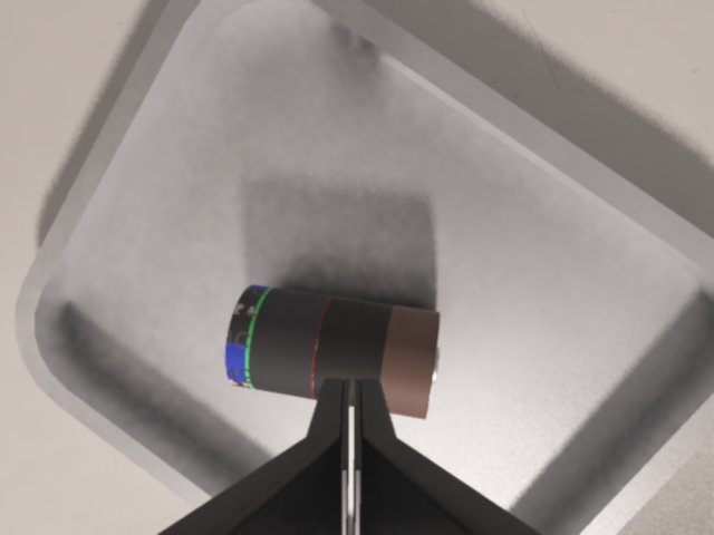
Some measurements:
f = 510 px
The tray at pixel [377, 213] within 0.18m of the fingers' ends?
Yes
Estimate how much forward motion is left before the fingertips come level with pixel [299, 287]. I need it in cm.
Approximately 6.8cm
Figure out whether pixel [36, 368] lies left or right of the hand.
Left
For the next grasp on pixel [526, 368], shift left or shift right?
Right
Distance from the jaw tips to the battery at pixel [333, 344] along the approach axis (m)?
Approximately 0.033m
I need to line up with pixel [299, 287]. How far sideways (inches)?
Left by 0.7in
